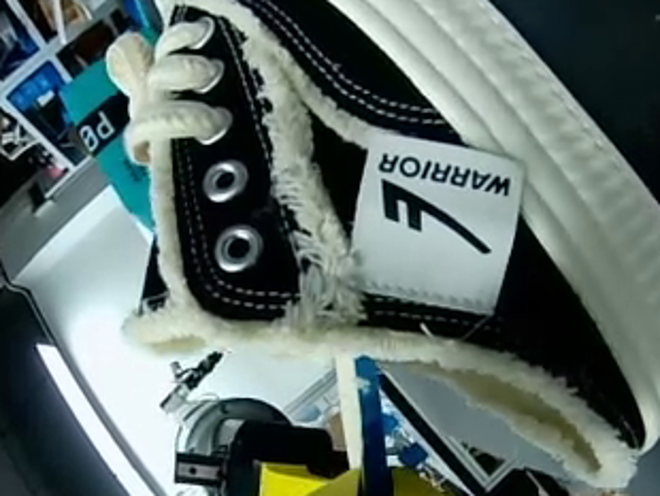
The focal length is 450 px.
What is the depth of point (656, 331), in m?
0.092
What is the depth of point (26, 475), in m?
2.485
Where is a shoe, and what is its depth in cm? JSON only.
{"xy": [384, 186], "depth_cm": 9.4}
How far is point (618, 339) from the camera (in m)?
0.093
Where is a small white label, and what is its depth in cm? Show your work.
Position in the image: (435, 224)
Opposite edges: (356, 209), (511, 238)
Span in pixels = √((511 − 356)² + (238 − 209)²) = 158 px
Actual span ≈ 3.4 cm
Distance from the camera = focal length × actual span / span in pixels = 450 × 3.4 / 158 = 9.7 cm
